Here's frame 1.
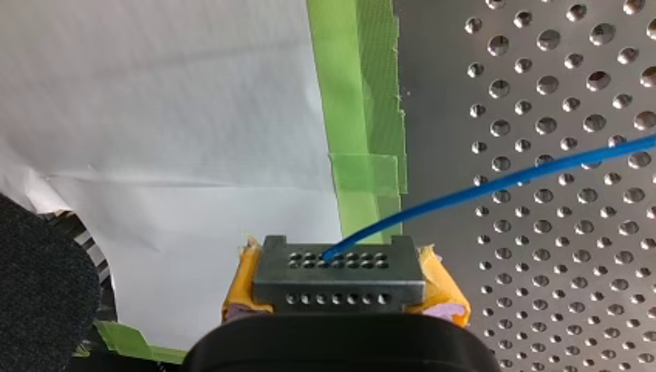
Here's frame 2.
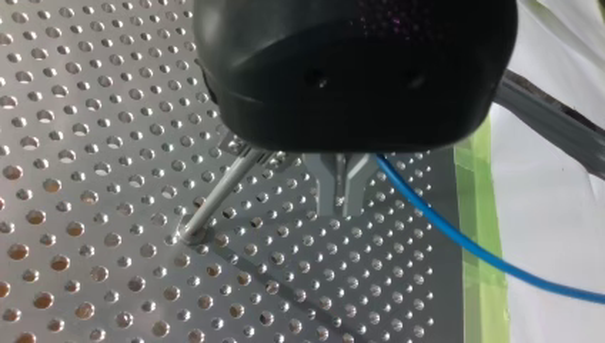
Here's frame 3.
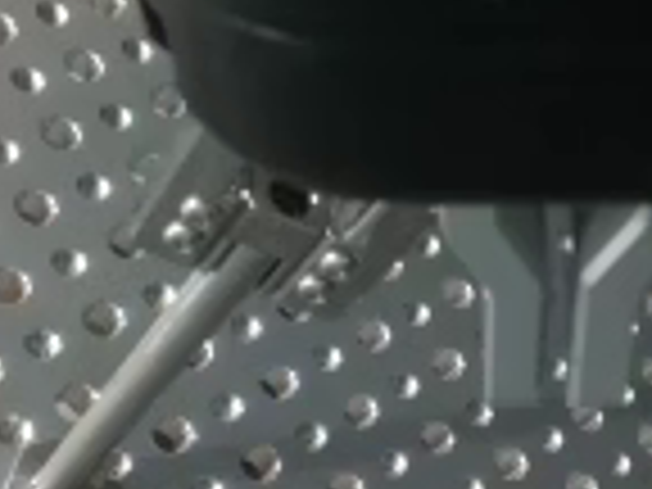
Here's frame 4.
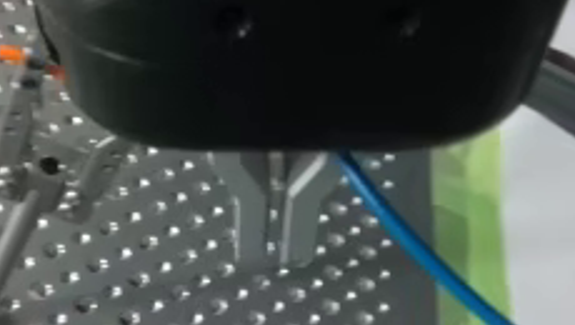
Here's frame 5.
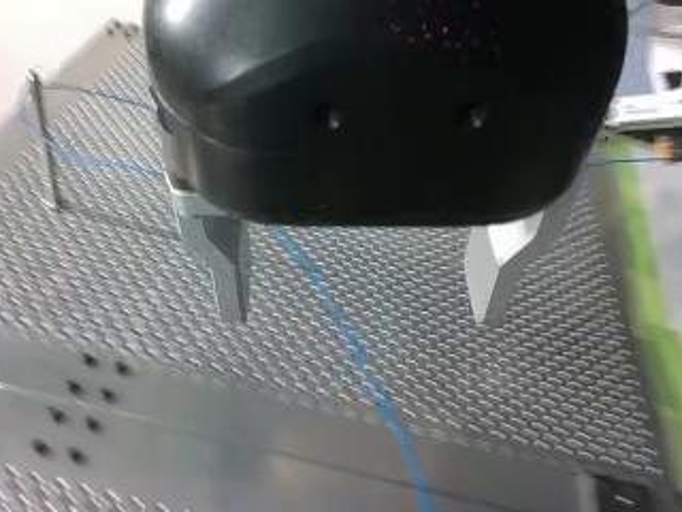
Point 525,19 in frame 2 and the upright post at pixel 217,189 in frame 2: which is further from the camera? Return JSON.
{"answer": "point 525,19 in frame 2"}
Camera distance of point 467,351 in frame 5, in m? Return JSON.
{"answer_m": 0.656}
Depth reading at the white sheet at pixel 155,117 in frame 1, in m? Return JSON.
{"answer_m": 0.310}
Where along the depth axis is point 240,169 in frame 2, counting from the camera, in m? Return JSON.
{"answer_m": 0.195}
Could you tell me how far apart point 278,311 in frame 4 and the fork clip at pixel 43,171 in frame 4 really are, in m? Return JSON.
{"answer_m": 0.186}
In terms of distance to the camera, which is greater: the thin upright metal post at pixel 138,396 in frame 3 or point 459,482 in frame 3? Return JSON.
{"answer": "point 459,482 in frame 3"}
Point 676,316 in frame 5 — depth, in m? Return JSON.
{"answer_m": 0.750}
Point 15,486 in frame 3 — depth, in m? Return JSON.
{"answer_m": 0.270}
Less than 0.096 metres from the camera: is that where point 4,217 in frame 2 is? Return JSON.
{"answer": false}
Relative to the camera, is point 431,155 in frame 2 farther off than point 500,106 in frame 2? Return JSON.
{"answer": false}
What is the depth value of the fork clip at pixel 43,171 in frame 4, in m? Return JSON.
{"answer_m": 0.205}
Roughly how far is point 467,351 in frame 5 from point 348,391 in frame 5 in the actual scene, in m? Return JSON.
{"answer_m": 0.139}
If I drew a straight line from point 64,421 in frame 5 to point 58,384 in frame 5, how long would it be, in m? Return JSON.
{"answer_m": 0.039}
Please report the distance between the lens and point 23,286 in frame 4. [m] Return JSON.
{"answer_m": 0.308}
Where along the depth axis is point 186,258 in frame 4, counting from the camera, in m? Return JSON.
{"answer_m": 0.359}
